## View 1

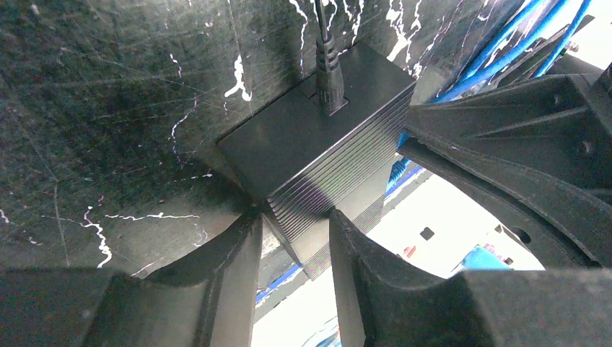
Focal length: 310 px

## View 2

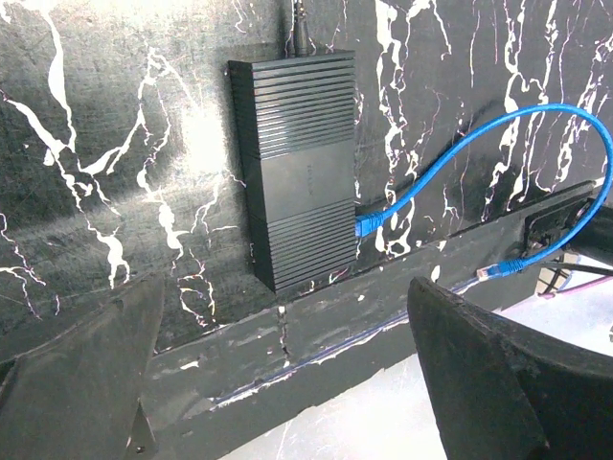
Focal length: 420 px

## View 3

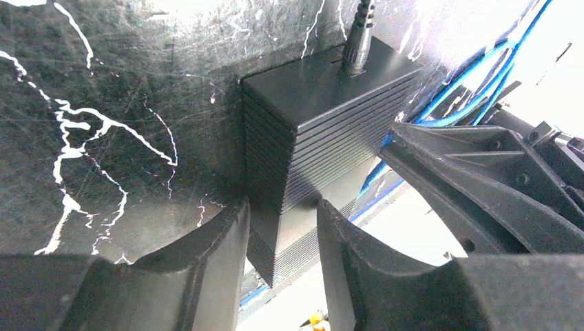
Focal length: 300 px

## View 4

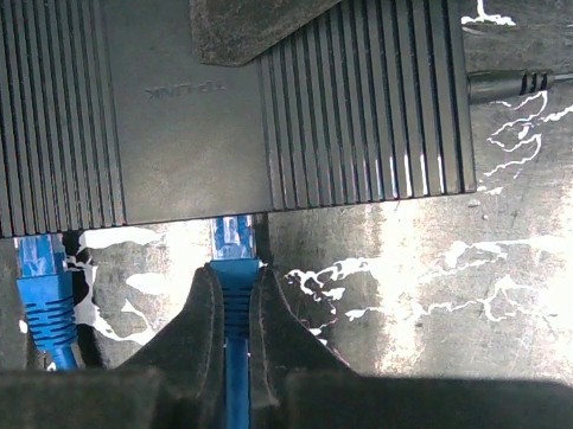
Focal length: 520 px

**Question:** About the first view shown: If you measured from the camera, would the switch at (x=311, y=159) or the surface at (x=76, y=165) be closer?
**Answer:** The surface at (x=76, y=165)

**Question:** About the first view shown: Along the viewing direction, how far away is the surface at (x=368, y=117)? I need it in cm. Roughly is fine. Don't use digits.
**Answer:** Eleven centimetres

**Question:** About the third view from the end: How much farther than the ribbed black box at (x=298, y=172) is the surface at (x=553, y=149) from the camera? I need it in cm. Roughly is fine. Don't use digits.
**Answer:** Nineteen centimetres

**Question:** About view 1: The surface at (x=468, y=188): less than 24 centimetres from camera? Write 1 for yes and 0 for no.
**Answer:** 1

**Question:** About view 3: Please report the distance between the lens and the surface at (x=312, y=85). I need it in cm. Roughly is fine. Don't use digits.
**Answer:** Ten centimetres

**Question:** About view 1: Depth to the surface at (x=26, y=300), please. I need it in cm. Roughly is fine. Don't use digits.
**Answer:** Three centimetres

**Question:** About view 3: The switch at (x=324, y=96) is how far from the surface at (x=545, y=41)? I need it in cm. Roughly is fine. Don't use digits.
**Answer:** Forty-seven centimetres

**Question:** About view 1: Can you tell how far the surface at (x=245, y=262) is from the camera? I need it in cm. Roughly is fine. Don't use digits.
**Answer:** Ten centimetres

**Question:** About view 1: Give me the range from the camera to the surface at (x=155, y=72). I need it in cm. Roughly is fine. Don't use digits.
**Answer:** Seven centimetres

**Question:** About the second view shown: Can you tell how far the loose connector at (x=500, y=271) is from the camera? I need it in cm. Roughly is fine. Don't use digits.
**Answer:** Forty-three centimetres

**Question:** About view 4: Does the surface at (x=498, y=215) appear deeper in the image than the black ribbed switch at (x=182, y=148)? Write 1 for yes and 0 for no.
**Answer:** 1

